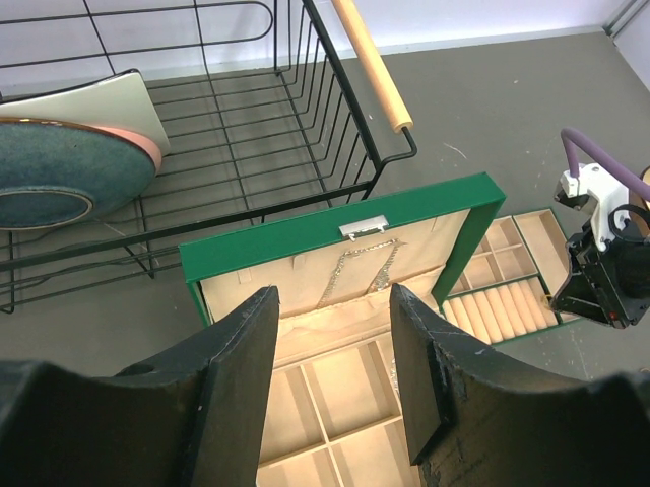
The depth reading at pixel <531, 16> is 28.0 inches.
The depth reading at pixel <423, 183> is 21.8 inches.
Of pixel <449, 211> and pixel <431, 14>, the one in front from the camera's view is pixel <449, 211>.
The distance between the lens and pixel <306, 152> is 21.1 inches.
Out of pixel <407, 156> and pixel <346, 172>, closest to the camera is pixel <407, 156>.
